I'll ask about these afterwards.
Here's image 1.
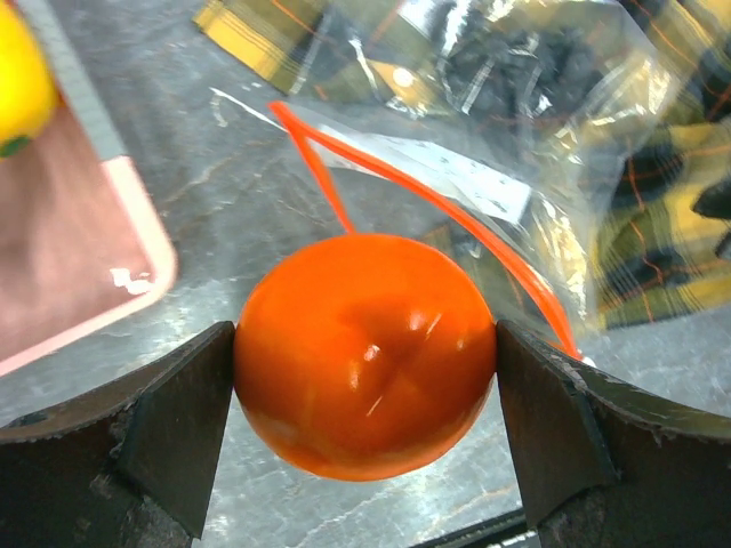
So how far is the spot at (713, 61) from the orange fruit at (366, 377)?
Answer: Roughly 45.2 cm
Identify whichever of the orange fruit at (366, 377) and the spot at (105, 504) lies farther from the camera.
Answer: The orange fruit at (366, 377)
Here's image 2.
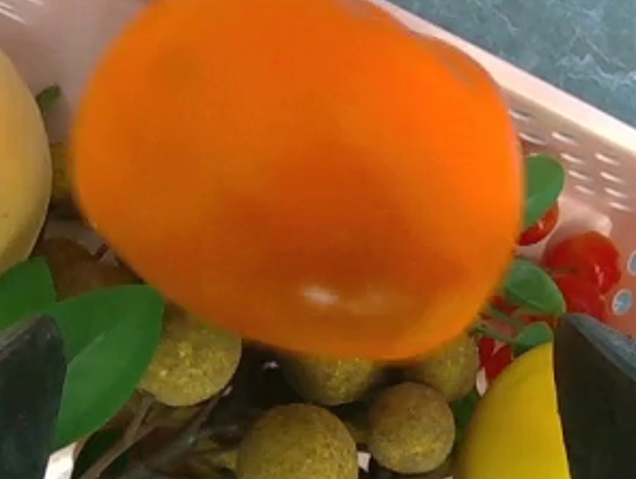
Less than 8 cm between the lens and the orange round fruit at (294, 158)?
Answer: No
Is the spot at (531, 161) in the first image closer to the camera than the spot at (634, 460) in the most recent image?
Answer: No
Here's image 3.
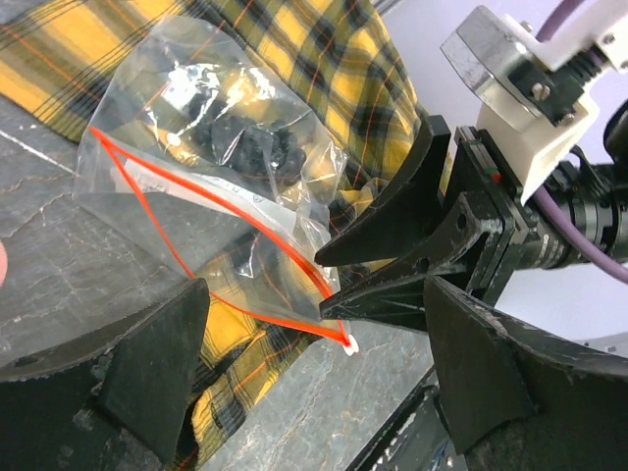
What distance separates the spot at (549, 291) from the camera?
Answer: Roughly 76.9 cm
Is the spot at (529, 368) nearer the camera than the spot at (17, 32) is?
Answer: Yes
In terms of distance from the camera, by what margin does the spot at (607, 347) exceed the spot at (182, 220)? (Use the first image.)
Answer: Roughly 7.7 cm
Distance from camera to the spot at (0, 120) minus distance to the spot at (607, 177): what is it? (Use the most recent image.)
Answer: Roughly 4.2 cm
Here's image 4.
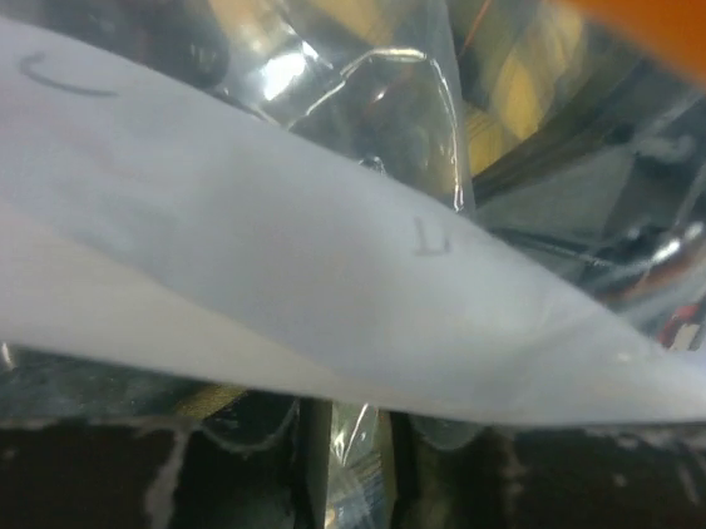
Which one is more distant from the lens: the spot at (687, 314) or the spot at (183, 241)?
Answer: The spot at (687, 314)
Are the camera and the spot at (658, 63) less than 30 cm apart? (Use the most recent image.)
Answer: Yes
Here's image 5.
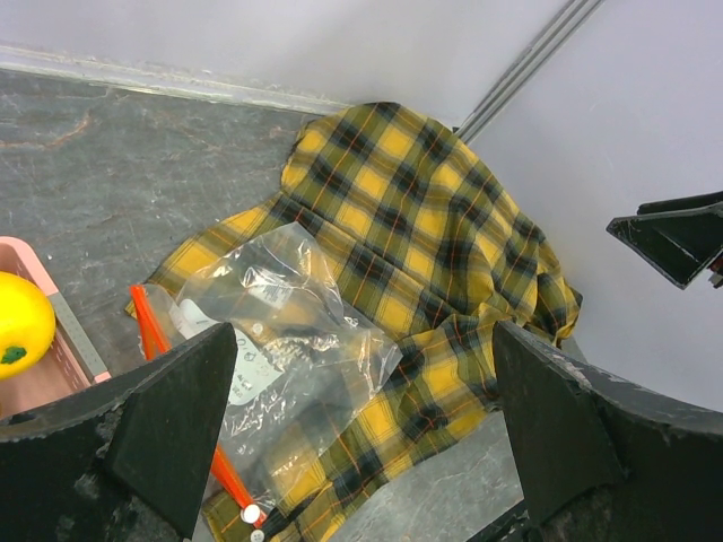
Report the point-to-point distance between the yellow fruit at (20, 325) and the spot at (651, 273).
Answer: Roughly 88.5 cm
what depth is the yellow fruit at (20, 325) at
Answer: Roughly 30.9 cm
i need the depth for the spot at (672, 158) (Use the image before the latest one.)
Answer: Roughly 13.6 cm
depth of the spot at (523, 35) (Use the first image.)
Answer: Roughly 29.8 cm
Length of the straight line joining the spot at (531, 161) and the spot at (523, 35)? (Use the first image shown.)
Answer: Roughly 8.4 cm
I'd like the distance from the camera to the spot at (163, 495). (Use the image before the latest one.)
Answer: Roughly 3.1 cm
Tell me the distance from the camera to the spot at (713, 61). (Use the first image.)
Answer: Roughly 38.3 cm
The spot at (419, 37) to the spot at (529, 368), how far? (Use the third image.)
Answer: Roughly 92.5 cm
